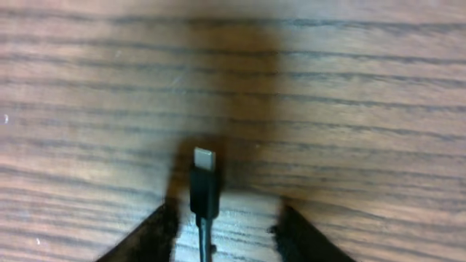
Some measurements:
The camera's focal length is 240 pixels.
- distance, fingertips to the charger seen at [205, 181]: 2 cm
